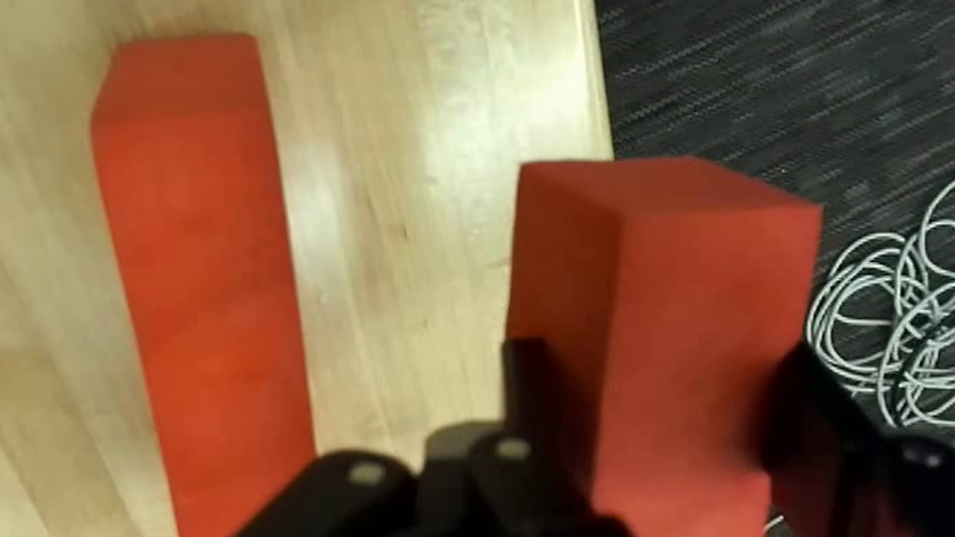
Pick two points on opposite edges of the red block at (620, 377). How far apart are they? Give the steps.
Physical span ≈ 4.4 cm
Endpoints: (506, 357), (768, 403)
Span in the image = √((768 - 506)² + (403 - 357)²) = 266 px
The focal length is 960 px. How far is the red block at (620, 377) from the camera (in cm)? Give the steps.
Depth = focal length · physical span / span in the image = 960 · 4.4 / 266 = 15.9 cm
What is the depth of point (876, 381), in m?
1.746
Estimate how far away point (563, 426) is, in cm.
15.8
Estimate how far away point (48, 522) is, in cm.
31.3
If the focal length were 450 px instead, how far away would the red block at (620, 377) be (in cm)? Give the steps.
Depth = focal length · physical span / span in the image = 450 · 4.4 / 266 = 7.4 cm
